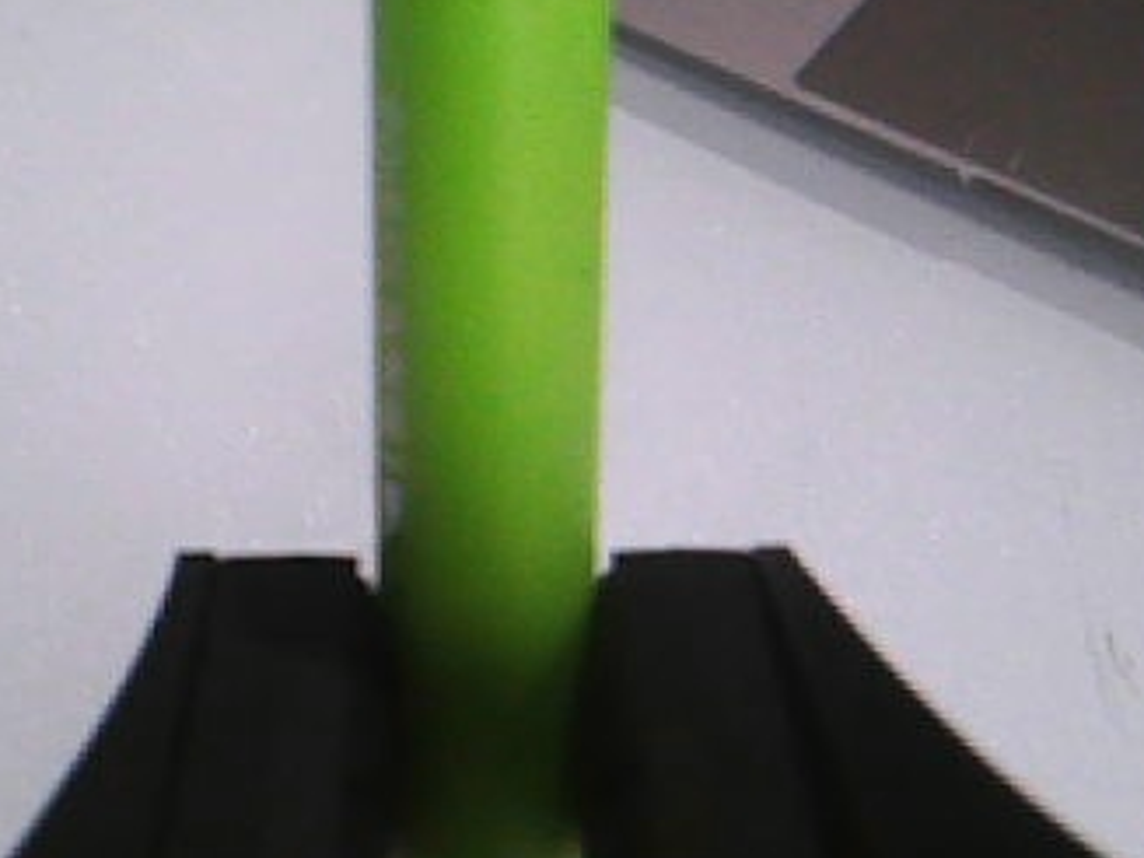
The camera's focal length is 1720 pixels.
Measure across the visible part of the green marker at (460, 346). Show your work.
True size ~ 1.3 cm
Endpoints: (379, 346), (599, 346)
Apparent size = 599 - 379 = 220 px
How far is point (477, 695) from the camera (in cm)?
10.5
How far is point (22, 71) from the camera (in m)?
0.373
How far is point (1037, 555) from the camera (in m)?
0.295
